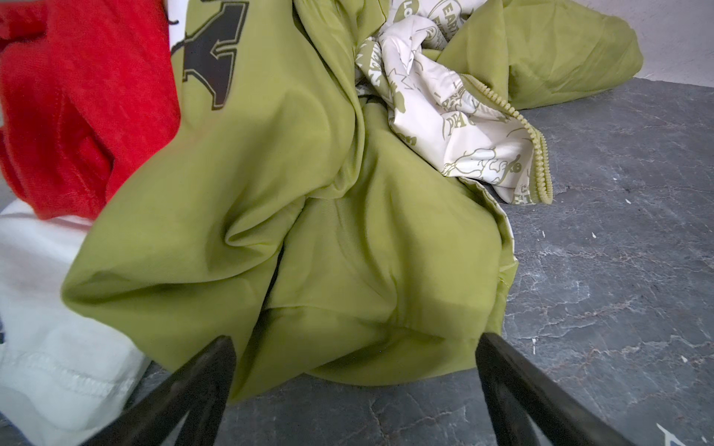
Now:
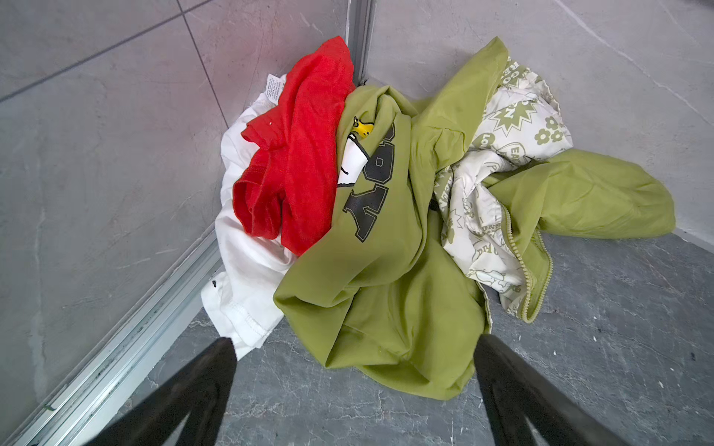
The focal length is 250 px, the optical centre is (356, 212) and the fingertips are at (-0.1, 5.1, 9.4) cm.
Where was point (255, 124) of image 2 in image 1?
out of view
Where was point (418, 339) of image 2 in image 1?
[405, 282]
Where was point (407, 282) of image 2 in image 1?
[360, 202]
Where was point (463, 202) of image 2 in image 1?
[402, 62]
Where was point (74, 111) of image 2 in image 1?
out of view
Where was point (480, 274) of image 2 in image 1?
[461, 164]
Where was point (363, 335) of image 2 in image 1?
[305, 310]
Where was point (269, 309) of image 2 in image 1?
[105, 338]
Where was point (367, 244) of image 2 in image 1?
[232, 106]
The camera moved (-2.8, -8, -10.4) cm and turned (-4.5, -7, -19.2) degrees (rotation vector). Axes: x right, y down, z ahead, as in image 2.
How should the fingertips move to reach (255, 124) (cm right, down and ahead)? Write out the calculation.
In image 1: out of view, so can't triangulate
Estimated depth ≈ 24.4 cm
Right of the camera ≈ -9.9 cm
Down from the camera ≈ -8.1 cm
From the fingertips = (right, down, depth) - fingertips = (-9.9, -8.1, 24.4) - (-0.1, 5.1, 9.4) = (-9.8, -13.2, 15.0) cm
Would closing now pinch that exact spot? no
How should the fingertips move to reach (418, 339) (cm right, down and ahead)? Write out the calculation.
In image 1: (405, 282)
Lens distortion: small, but non-square pixels can throw off triangulation
Estimated depth ≈ 23.8 cm
Right of the camera ≈ 5.9 cm
Down from the camera ≈ 11.3 cm
From the fingertips = (right, down, depth) - fingertips = (5.9, 11.3, 23.8) - (-0.1, 5.1, 9.4) = (6.0, 6.2, 14.4) cm
Would closing now pinch that exact spot? no
